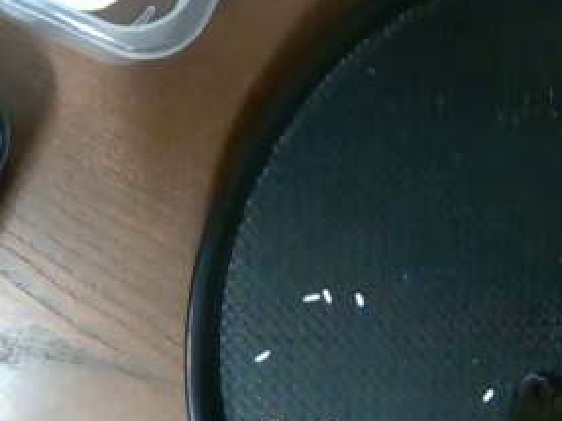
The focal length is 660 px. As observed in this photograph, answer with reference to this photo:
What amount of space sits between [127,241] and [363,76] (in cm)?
12.1

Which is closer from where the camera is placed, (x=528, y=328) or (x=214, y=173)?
(x=214, y=173)

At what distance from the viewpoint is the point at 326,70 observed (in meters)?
0.279

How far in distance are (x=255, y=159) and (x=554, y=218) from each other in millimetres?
139

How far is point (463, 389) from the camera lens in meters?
0.303

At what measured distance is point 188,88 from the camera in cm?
27.2

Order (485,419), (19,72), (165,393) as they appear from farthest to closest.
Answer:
(485,419) → (165,393) → (19,72)

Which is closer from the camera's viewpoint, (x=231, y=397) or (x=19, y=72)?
(x=19, y=72)

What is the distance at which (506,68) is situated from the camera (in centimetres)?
30.1

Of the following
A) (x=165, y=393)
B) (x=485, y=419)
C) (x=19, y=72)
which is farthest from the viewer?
(x=485, y=419)

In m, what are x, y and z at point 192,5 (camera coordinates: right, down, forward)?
(-0.037, -0.085, 0.266)

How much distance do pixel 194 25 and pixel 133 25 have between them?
0.025m

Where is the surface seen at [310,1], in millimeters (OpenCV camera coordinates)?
(12, -90, 283)

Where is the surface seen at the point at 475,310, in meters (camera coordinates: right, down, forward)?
(0.083, 0.043, 0.302)

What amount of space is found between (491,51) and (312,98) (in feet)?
0.276

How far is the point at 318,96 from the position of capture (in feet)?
0.919

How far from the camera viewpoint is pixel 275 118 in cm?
27.3

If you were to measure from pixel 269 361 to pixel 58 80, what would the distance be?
145mm

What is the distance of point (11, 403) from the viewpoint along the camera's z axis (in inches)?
10.22

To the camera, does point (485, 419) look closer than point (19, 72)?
No

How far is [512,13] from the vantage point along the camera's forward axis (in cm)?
30.0

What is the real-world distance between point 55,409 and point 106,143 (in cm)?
11.1

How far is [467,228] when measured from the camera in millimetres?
300
